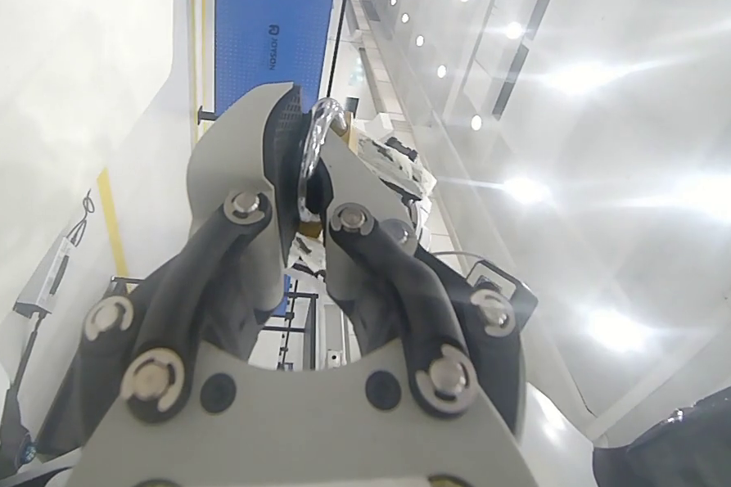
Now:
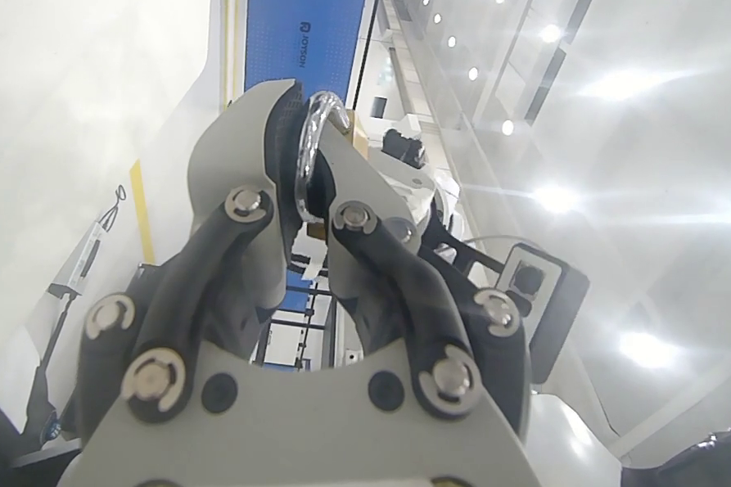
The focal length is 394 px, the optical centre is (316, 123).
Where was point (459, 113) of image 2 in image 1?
[430, 110]
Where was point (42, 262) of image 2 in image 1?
[10, 277]
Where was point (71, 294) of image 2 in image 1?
[41, 312]
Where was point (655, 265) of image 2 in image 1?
[619, 249]
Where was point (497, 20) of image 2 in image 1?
[462, 18]
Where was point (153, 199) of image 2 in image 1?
[124, 210]
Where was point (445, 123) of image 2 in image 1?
[416, 120]
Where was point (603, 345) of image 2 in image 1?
[576, 329]
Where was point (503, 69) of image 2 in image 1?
[470, 66]
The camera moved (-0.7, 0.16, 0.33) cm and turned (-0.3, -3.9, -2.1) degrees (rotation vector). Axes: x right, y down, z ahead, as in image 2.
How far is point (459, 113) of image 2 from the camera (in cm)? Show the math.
In image 1: (430, 110)
Lens distortion: small
Without the rotation = (430, 110) rotated by (0.3, 3.9, 2.1) degrees = (460, 112)
Parallax in x = 460 - 459 = 1 px, too small to triangulate
Estimated depth ~ 735.3 cm
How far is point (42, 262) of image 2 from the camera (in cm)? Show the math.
In image 1: (10, 277)
Lens distortion: too large to triangulate
Estimated depth ~ 30.4 cm
